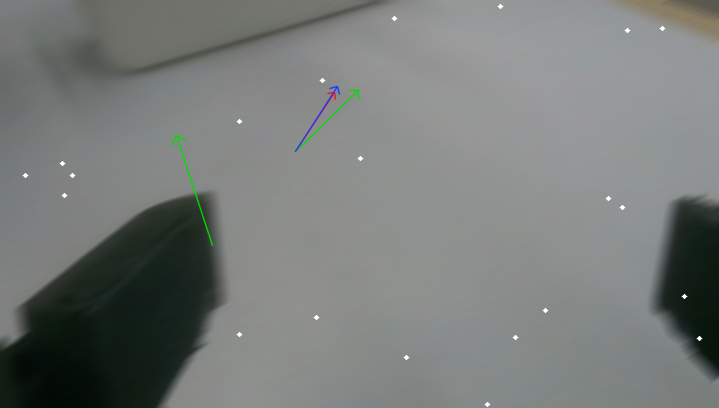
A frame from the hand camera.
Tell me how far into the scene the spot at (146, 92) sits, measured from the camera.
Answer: 12.9 inches
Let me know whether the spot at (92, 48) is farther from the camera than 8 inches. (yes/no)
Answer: yes
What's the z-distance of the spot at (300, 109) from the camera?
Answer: 12.3 inches
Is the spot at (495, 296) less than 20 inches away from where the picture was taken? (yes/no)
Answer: yes
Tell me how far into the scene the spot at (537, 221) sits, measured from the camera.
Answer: 9.5 inches
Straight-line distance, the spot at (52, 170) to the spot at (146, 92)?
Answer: 3.1 inches
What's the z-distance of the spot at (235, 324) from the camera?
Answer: 8.2 inches
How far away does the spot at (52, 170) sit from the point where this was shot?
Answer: 10.9 inches
